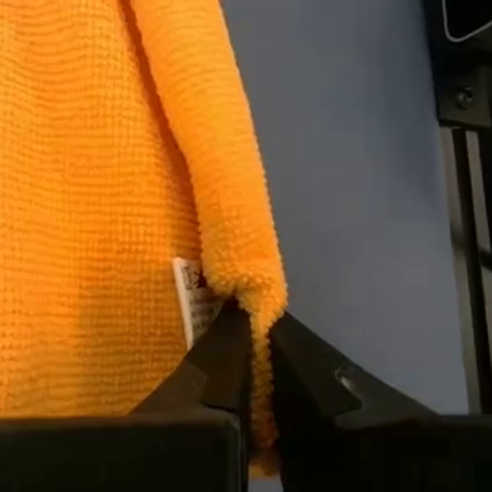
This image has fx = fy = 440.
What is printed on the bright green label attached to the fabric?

The label is white, not green; its print is too blurry to read.

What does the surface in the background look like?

A plain, smooth blue-grey surface

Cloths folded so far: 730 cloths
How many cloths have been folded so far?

So far, 730 cloths have been folded.

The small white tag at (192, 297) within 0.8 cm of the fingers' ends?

No.

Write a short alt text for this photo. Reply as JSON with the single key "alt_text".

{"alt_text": "A dark gripper pinching the edge of an orange textured cloth over a blue-grey surface"}

